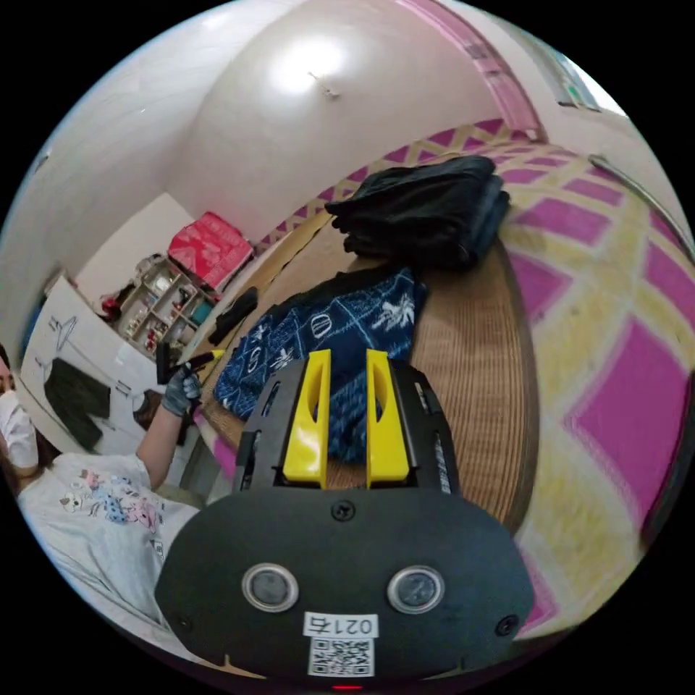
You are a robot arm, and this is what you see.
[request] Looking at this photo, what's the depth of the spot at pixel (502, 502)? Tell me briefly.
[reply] Estimated at 114 mm.
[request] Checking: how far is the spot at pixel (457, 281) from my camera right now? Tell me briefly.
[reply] Approximately 288 mm.
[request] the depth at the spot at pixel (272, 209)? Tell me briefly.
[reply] Around 2049 mm.
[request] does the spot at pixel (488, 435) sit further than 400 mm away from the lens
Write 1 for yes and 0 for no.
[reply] 0
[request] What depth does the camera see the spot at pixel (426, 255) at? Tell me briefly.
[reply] Maybe 284 mm.
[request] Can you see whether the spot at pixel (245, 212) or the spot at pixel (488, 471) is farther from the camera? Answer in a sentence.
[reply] The more distant is the spot at pixel (245, 212).
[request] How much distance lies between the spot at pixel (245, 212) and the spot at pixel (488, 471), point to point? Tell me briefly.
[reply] Estimated: 3187 mm.
